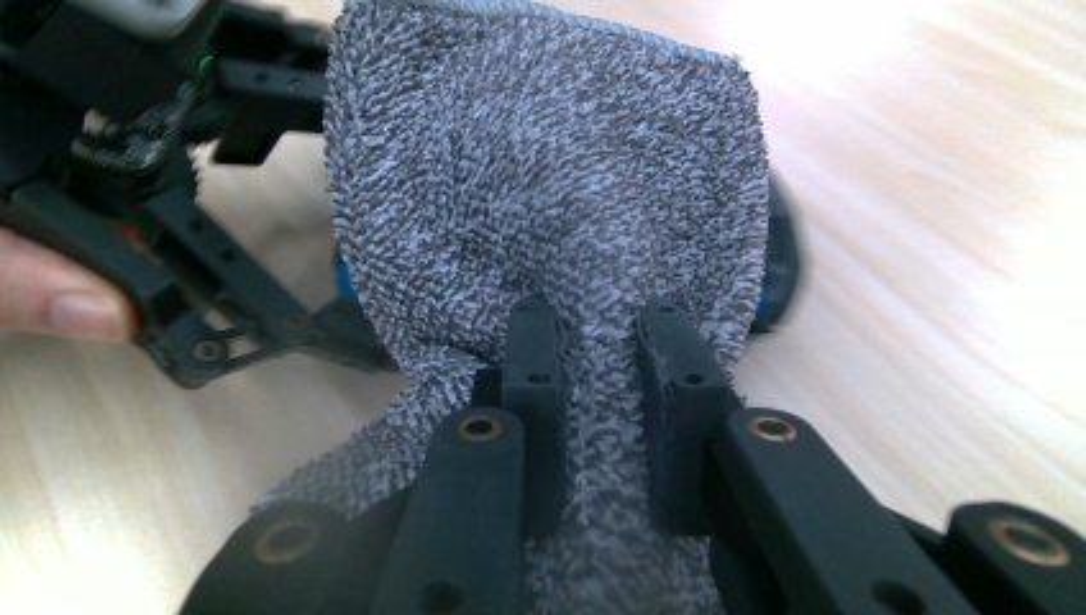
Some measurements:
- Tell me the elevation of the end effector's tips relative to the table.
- The drop is 2.8 inches.
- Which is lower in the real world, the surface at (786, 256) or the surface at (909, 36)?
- The surface at (909, 36) is lower.
